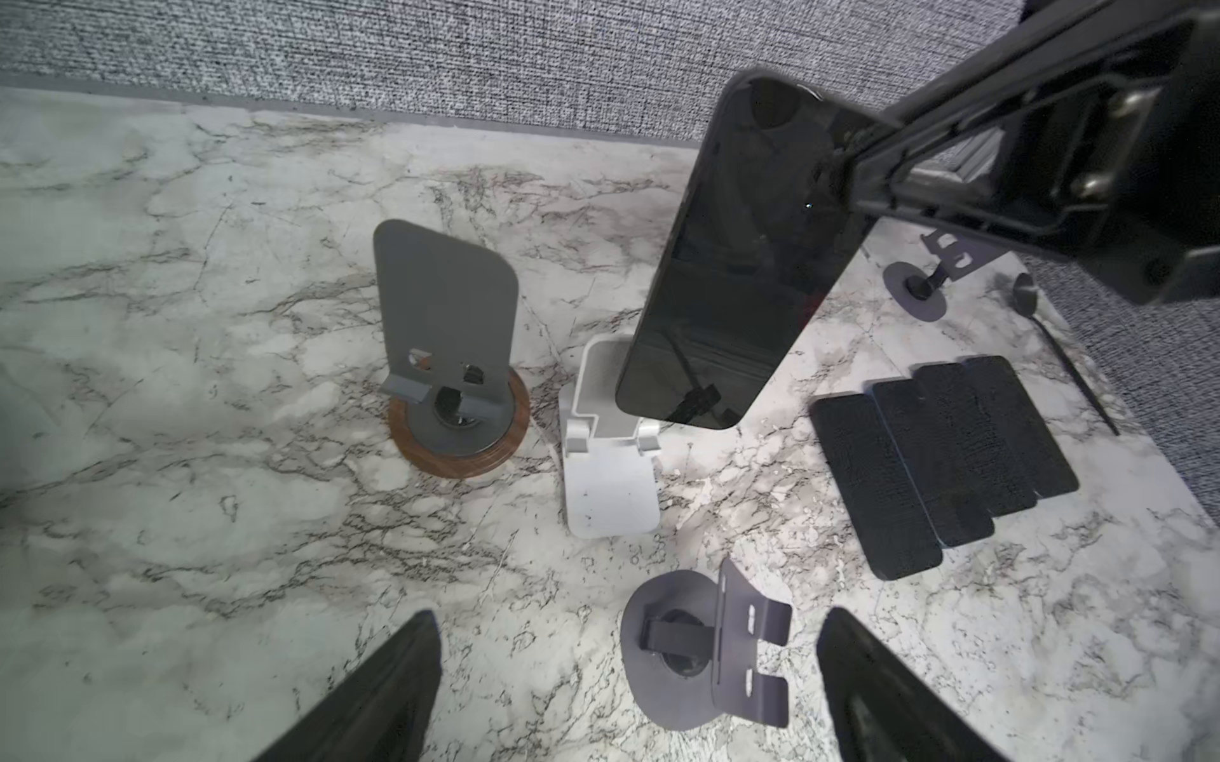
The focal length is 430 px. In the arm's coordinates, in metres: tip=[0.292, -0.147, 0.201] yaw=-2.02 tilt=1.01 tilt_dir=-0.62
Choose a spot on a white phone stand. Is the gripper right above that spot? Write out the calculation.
White phone stand: pixel (612, 442)
Where the gripper would land: (540, 646)
Error right in the image: about 0.041 m
Error up in the image: about 0.124 m
Image right, in the arm's axes = (cos(yaw), sin(yaw)) = (cos(-2.02), sin(-2.02)) = (-0.434, -0.901)
Image up, in the arm's axes = (-sin(yaw), cos(yaw)) = (0.901, -0.434)
Move = error right * image right + error up * image up = 0.041 * (-0.434, -0.901) + 0.124 * (0.901, -0.434) = (0.094, -0.091) m
Target = tip + move = (0.292, -0.147) + (0.094, -0.091) = (0.386, -0.238) m
Distance to move = sqrt(0.094^2 + (-0.091)^2) = 0.131 m
Lined up (within 0.02 m)? 0.131 >= 0.02, so no
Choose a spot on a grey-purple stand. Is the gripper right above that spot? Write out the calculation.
Grey-purple stand: pixel (692, 630)
Where the gripper would land: (540, 646)
Error right in the image: about 0.086 m
Error up in the image: about 0.007 m
Image right, in the arm's axes = (cos(yaw), sin(yaw)) = (cos(-2.02), sin(-2.02)) = (-0.434, -0.901)
Image up, in the arm's axes = (-sin(yaw), cos(yaw)) = (0.901, -0.434)
Move = error right * image right + error up * image up = 0.086 * (-0.434, -0.901) + 0.007 * (0.901, -0.434) = (-0.031, -0.081) m
Target = tip + move = (0.292, -0.147) + (-0.031, -0.081) = (0.261, -0.228) m
Distance to move = sqrt((-0.031)^2 + (-0.081)^2) = 0.087 m
Lined up (within 0.02 m)? 0.087 >= 0.02, so no
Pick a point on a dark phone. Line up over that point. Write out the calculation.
Dark phone: pixel (764, 239)
Where the gripper would land: (540, 646)
Error right in the image: about 0.056 m
Error up in the image: about 0.128 m
Image right, in the arm's axes = (cos(yaw), sin(yaw)) = (cos(-2.02), sin(-2.02)) = (-0.434, -0.901)
Image up, in the arm's axes = (-sin(yaw), cos(yaw)) = (0.901, -0.434)
Move = error right * image right + error up * image up = 0.056 * (-0.434, -0.901) + 0.128 * (0.901, -0.434) = (0.091, -0.106) m
Target = tip + move = (0.292, -0.147) + (0.091, -0.106) = (0.383, -0.253) m
Distance to move = sqrt(0.091^2 + (-0.106)^2) = 0.140 m
Already lined up (within 0.02 m)? 0.140 >= 0.02, so no
